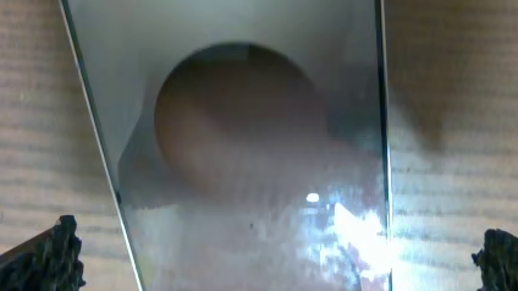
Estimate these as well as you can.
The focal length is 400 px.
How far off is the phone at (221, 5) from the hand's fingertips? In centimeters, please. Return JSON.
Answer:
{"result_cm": 6.2}
